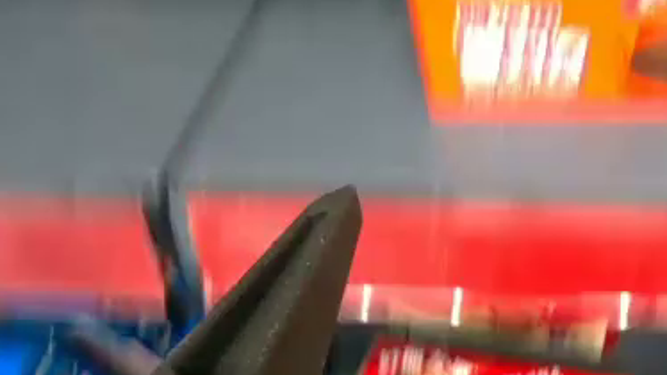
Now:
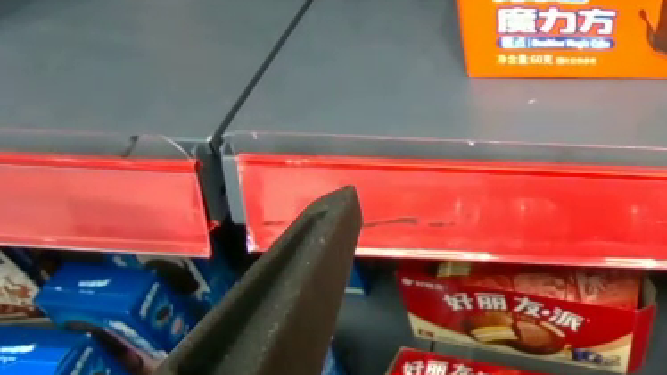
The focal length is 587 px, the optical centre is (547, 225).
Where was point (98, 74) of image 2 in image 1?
[26, 97]
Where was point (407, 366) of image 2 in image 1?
[383, 356]
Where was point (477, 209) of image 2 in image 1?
[445, 252]
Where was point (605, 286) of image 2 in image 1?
hidden
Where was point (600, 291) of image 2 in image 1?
hidden
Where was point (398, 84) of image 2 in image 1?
[358, 110]
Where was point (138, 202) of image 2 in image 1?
[81, 248]
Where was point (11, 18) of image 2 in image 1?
out of view
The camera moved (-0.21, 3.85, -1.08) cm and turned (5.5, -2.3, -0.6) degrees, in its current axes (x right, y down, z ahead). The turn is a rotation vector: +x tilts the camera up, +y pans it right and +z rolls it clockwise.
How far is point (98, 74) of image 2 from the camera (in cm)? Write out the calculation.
Same point in image 1: (26, 97)
Lens distortion: small
Corrected for the turn = (26, 97) rotated by (-5.5, 2.3, 0.6) degrees = (76, 153)
Parallax in y = 153 - 74 = 79 px
Pixels from centre = 153 - 225 = -72 px
Depth = (focal length · move down - pixels from centre · move ahead) / parallax = (587 · 3.85 - (-72) · (-1.08)) / 79 = (2259.95 - 77.76) / 79 = 2182.19 / 79 = 27.6 cm
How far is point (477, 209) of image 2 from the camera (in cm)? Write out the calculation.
Same point in image 1: (445, 252)
Lens distortion: small
Corrected for the turn = (445, 252) rotated by (-5.5, 2.3, 0.6) degrees = (468, 308)
Parallax in y = 308 - 209 = 99 px
Pixels from centre = 308 - 225 = 83 px
Depth = (focal length · move down - pixels from centre · move ahead) / parallax = (587 · 3.85 - 83 · (-1.08)) / 99 = (2259.95 - (-89.64)) / 99 = 2349.59 / 99 = 23.7 cm
